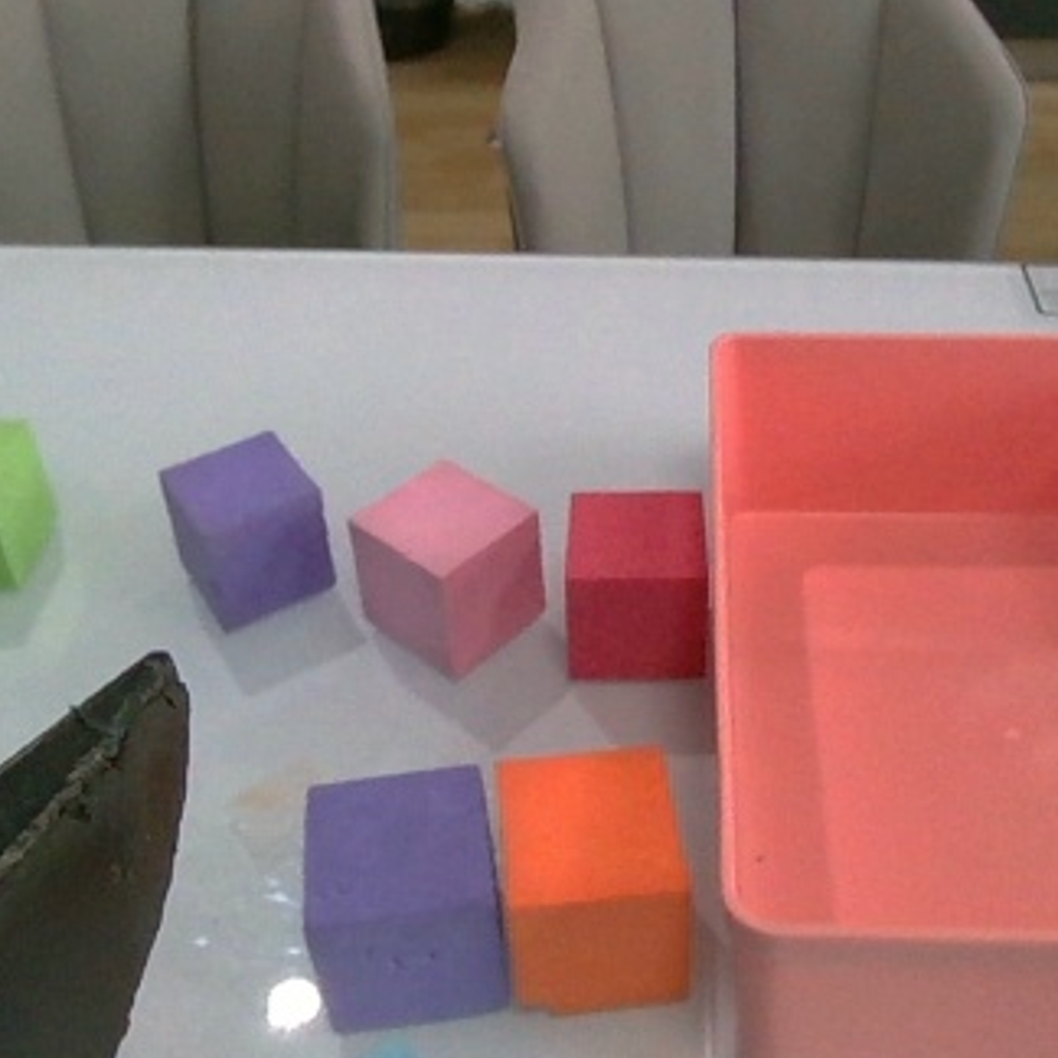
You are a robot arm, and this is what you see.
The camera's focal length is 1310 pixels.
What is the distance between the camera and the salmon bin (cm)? 63.2 cm
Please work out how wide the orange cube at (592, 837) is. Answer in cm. 5.9 cm
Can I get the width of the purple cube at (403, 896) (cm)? 6.1 cm
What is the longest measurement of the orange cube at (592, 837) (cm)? 8.4 cm
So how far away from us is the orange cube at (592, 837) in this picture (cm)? 43.7 cm
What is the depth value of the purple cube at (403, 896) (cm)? 41.7 cm
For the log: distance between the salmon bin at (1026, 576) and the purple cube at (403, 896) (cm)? 35.2 cm
